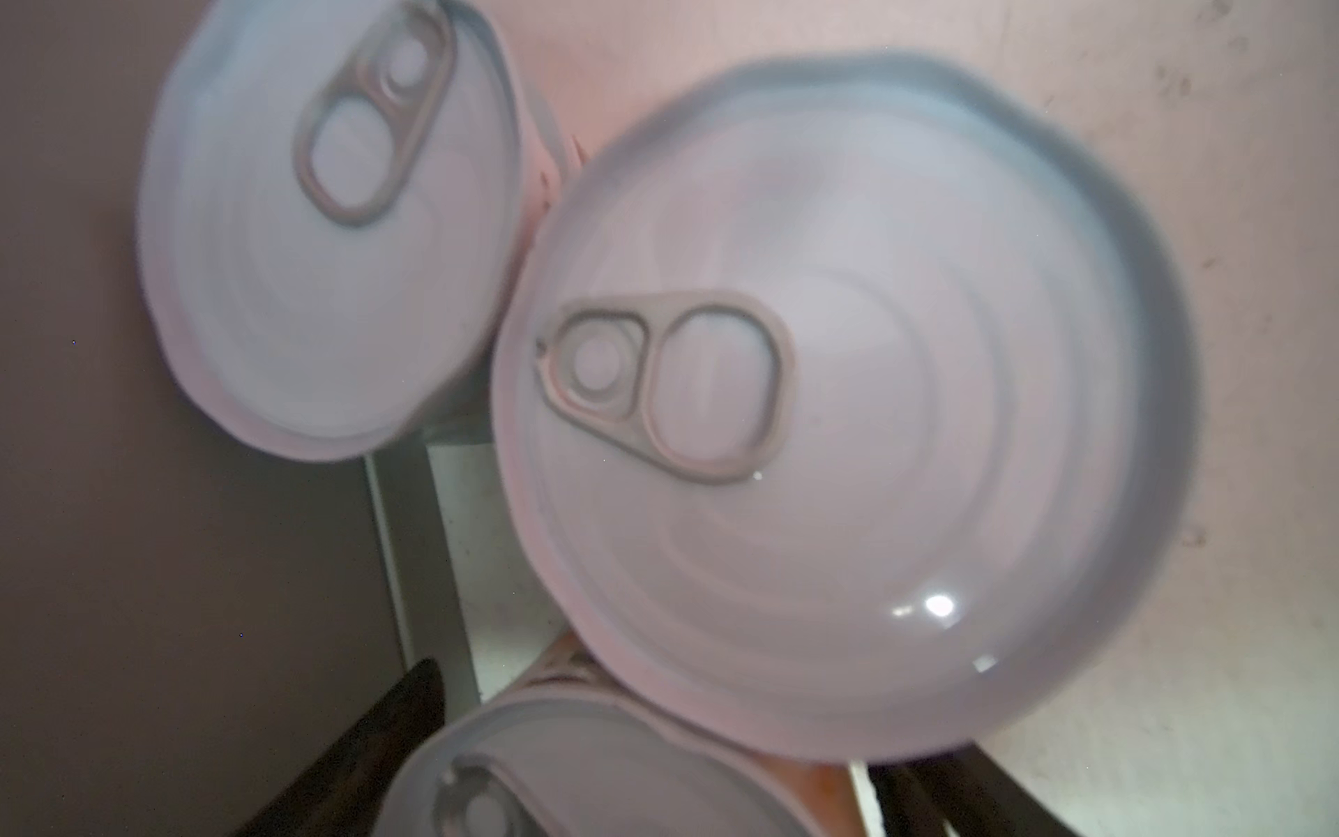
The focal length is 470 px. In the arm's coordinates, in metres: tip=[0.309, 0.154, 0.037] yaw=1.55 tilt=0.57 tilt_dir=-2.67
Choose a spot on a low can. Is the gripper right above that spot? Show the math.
Low can: at (581, 782)
Spot straight below the gripper: (636, 684)
Gap right in the picture ≈ 0.003 m
Gap up in the picture ≈ 0.005 m (measured parallel to the ground, though from here the point appears below the landing spot)
Picture right, in the arm's axes = (cos(yaw), sin(yaw)) = (cos(1.55), sin(1.55)) = (0.021, 1.000)
Picture up, in the arm's axes = (-sin(yaw), cos(yaw)) = (-1.000, 0.021)
Move = gap right × picture right + gap up × picture up = 0.003 × (0.021, 1.000) + 0.005 × (-1.000, 0.021) = (-0.005, 0.003) m
New position = tip + move = (0.309, 0.154) + (-0.005, 0.003) = (0.304, 0.157) m
Length of the move = √((-0.005)² + 0.003²) = 0.006 m
Lined up (within 0.02 m)? 0.006 < 0.02, so yes
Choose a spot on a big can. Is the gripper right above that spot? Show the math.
Big can: at (842, 406)
Spot straight below the gripper: (636, 684)
Gap right in the picture ≈ 0.036 m
Gap up in the picture ≈ 0.050 m
Picture right, in the arm's axes = (cos(yaw), sin(yaw)) = (cos(1.55), sin(1.55)) = (0.021, 1.000)
Picture up, in the arm's axes = (-sin(yaw), cos(yaw)) = (-1.000, 0.021)
Move = gap right × picture right + gap up × picture up = 0.036 × (0.021, 1.000) + 0.050 × (-1.000, 0.021) = (-0.049, 0.037) m
New position = tip + move = (0.309, 0.154) + (-0.049, 0.037) = (0.260, 0.191) m
Length of the move = √((-0.049)² + 0.037²) = 0.061 m
Lined up (within 0.02 m)? 0.061 ≥ 0.02, so no
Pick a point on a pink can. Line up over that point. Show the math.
Pink can: at (335, 225)
Spot straight below the gripper: (636, 684)
Gap right in the picture ≈ -0.038 m
Gap up in the picture ≈ 0.077 m
Picture right, in the arm's axes = (cos(yaw), sin(yaw)) = (cos(1.55), sin(1.55)) = (0.021, 1.000)
Picture up, in the arm's axes = (-sin(yaw), cos(yaw)) = (-1.000, 0.021)
Move = gap right × picture right + gap up × picture up = -0.038 × (0.021, 1.000) + 0.077 × (-1.000, 0.021) = (-0.078, -0.036) m
New position = tip + move = (0.309, 0.154) + (-0.078, -0.036) = (0.231, 0.118) m
Length of the move = √((-0.078)² + (-0.036)²) = 0.086 m
Lined up before moving (within 0.02 m)? 0.086 ≥ 0.02, so no
